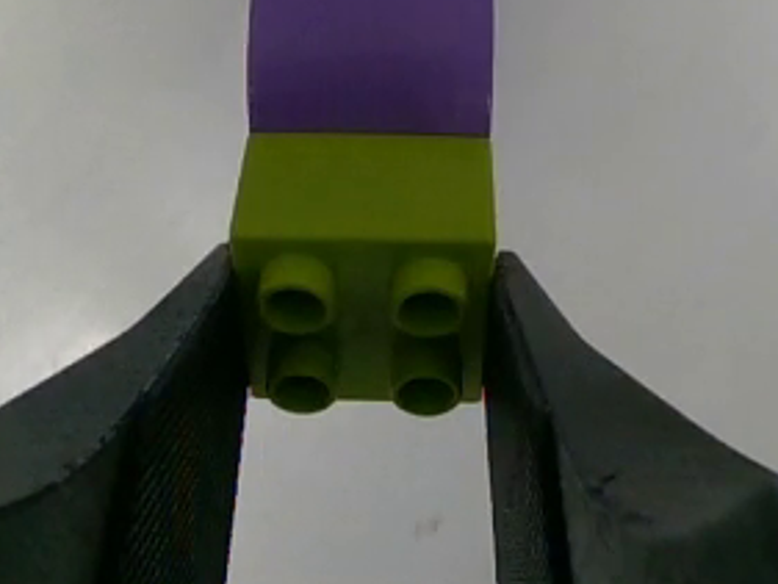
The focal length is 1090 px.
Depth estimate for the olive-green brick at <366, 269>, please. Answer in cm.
12.8 cm.

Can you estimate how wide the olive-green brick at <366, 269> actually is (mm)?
30 mm or so.

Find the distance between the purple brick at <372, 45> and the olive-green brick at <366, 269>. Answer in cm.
That's roughly 3.0 cm.

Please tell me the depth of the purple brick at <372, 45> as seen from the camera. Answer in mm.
Looks like 139 mm.

